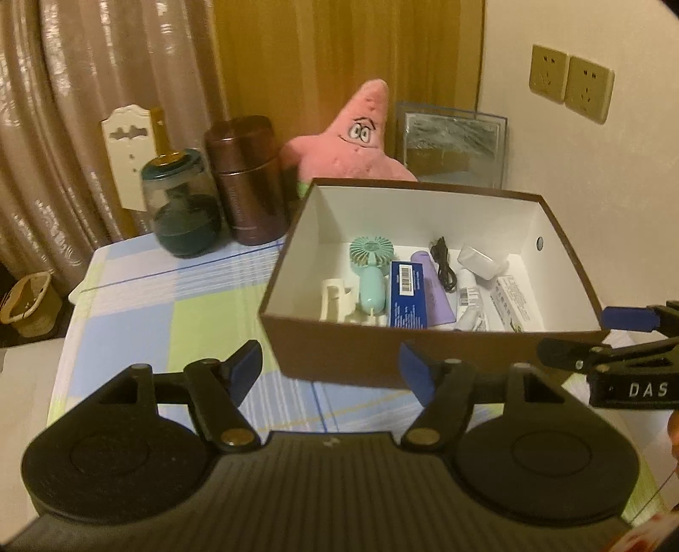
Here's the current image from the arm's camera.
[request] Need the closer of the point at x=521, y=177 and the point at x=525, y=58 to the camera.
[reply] the point at x=525, y=58
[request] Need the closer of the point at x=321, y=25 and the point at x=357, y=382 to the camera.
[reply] the point at x=357, y=382
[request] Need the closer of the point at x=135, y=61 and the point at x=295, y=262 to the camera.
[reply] the point at x=295, y=262
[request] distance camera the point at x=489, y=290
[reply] 41.3 cm
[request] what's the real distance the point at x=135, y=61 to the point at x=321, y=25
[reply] 103.0 cm
